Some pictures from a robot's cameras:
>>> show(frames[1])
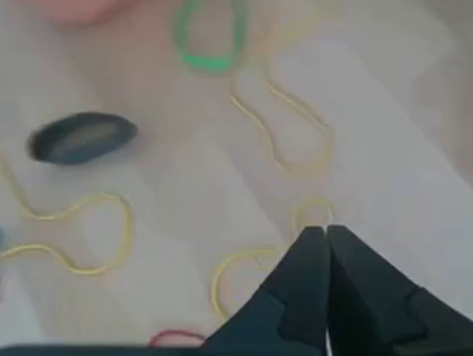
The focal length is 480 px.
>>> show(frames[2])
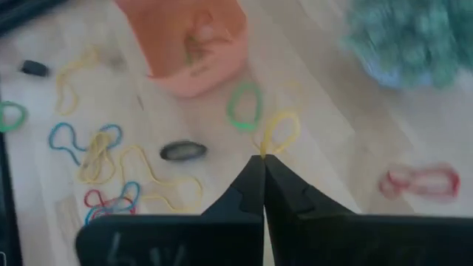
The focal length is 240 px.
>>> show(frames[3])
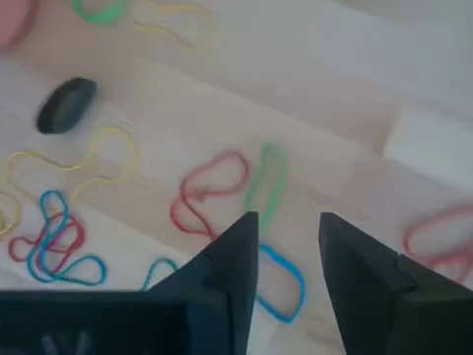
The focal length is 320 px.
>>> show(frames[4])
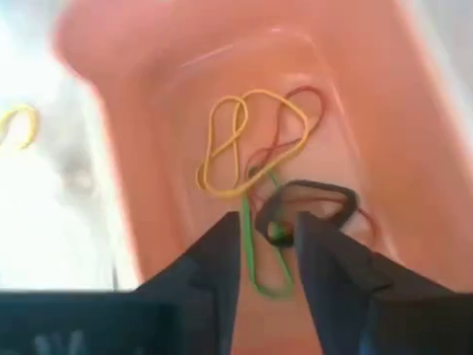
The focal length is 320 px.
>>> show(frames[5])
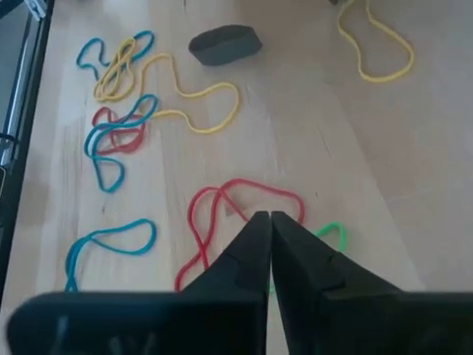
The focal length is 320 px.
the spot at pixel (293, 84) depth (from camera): 23 cm
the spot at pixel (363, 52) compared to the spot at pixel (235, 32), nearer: The spot at pixel (363, 52)
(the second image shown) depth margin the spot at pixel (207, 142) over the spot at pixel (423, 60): 11 cm
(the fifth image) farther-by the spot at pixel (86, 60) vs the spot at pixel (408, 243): 23 cm
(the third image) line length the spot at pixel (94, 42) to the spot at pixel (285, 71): 17 cm
